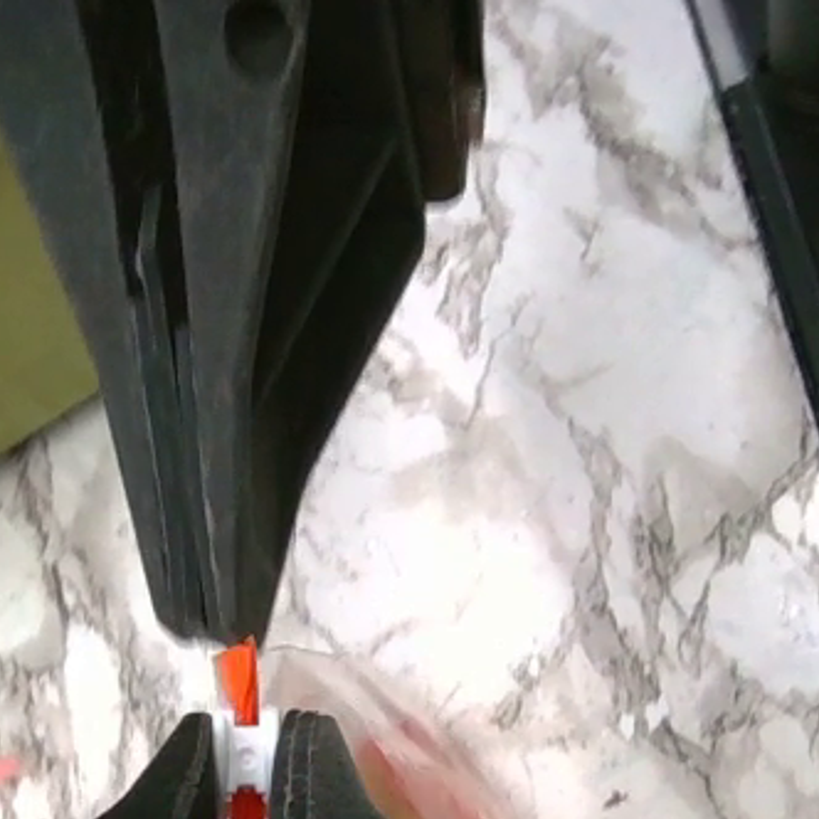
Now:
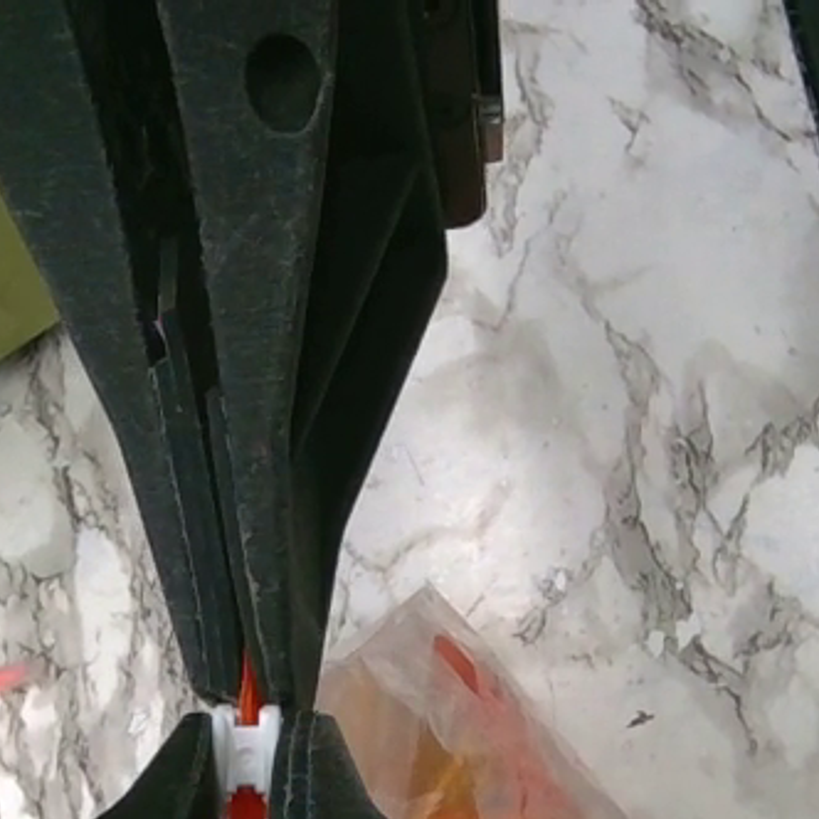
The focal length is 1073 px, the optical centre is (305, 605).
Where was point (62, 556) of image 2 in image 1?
[53, 650]
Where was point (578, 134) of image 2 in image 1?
[536, 243]
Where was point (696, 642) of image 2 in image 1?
[666, 724]
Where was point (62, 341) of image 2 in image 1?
[50, 441]
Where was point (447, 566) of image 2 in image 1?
[425, 655]
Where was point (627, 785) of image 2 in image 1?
out of view
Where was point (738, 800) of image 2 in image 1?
out of view
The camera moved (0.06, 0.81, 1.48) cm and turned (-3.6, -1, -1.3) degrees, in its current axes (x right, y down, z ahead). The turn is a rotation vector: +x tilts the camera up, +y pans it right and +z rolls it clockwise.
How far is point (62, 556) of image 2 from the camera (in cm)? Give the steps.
Match in image 1: (53, 650)
Lens distortion: small
With the camera's turn undone = (53, 650) rotated by (3.6, 1, 1.3) degrees = (73, 577)
Disparity in y = 577 - 556 = 21 px
Pixels from centre = 577 - 605 = -28 px
Depth = (focal length * move down - pixels from centre * move ahead) / disparity = (1073 * 0.81 - (-28) * 1.48) / 21 = (869.13 - (-41.44)) / 21 = 910.57 / 21 = 43.4 cm
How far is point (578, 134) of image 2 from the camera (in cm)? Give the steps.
Match in image 1: (536, 243)
Lens distortion: small
With the camera's turn undone = (536, 243) rotated by (3.6, 1, 1.3) degrees = (571, 170)
Disparity in y = 170 - 134 = 36 px
Pixels from centre = 170 - 605 = -435 px
Depth = (focal length * move down - pixels from centre * move ahead) / disparity = (1073 * 0.81 - (-435) * 1.48) / 36 = (869.13 - (-643.8)) / 36 = 1512.93 / 36 = 42.0 cm
